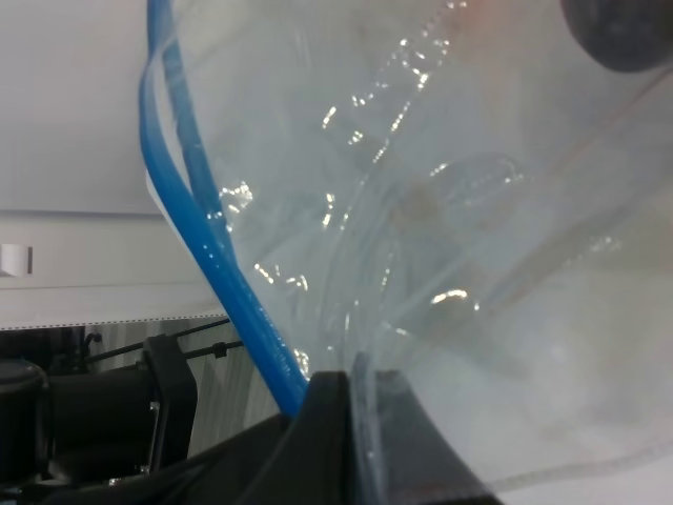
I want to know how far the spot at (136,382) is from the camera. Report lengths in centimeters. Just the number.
59.2
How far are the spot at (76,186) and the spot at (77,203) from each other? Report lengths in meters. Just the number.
0.028
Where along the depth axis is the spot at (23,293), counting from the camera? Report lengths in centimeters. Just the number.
139.8
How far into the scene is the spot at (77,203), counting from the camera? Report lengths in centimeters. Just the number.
92.8
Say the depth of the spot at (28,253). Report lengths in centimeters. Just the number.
137.0
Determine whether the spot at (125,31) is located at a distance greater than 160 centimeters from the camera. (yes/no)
No.
